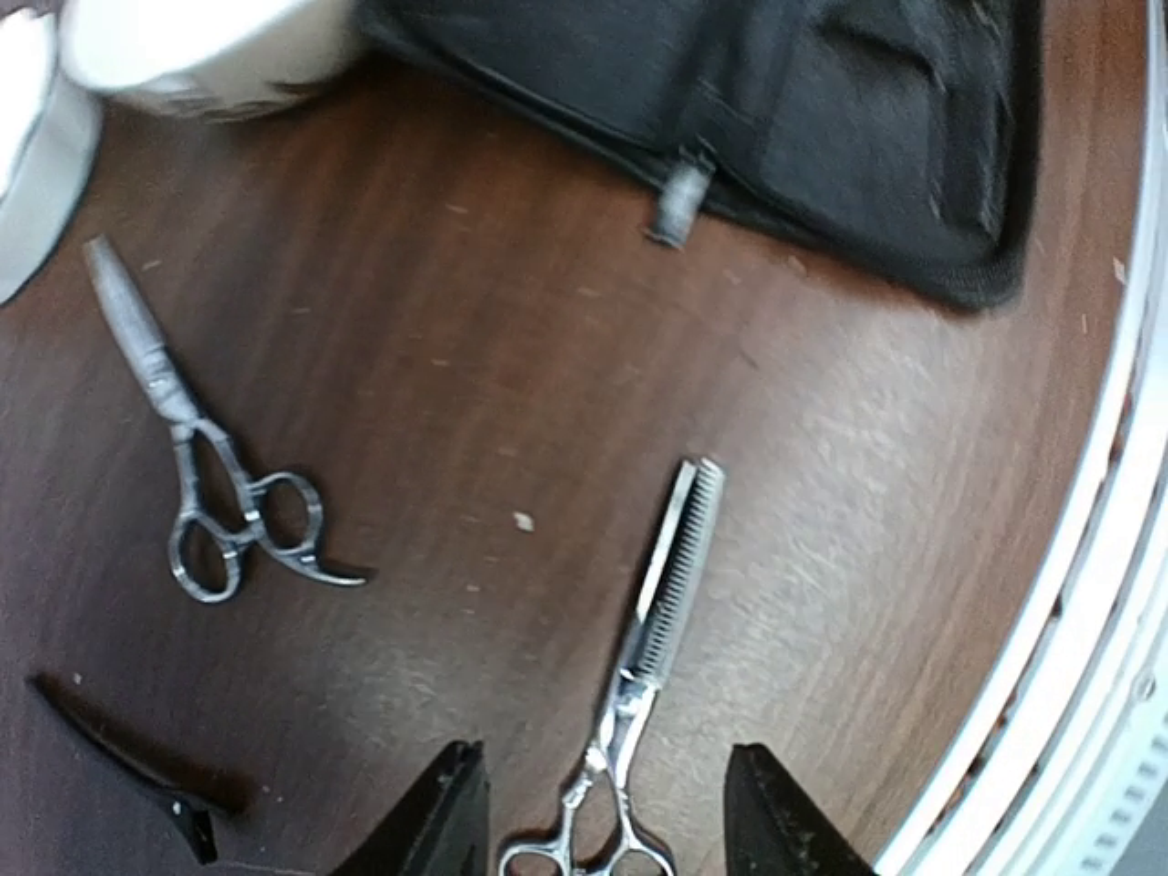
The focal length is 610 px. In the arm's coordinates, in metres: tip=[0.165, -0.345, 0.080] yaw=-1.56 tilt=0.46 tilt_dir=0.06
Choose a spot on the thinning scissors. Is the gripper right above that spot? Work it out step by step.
Thinning scissors: at (135, 329)
Where the gripper would land: (613, 657)
Error right in the image ≈ -0.163 m
Error up in the image ≈ 0.100 m
Image right, in the arm's axes = (cos(yaw), sin(yaw)) = (cos(-1.56), sin(-1.56)) = (0.011, -1.000)
Image up, in the arm's axes = (-sin(yaw), cos(yaw)) = (1.000, 0.011)
Move = error right * image right + error up * image up = -0.163 * (0.011, -1.000) + 0.100 * (1.000, 0.011) = (0.098, 0.164) m
New position = tip + move = (0.165, -0.345) + (0.098, 0.164) = (0.263, -0.181) m
Length of the move = sqrt(0.098^2 + 0.164^2) = 0.191 m
Lined up (within 0.02 m)? 0.191 >= 0.02, so no
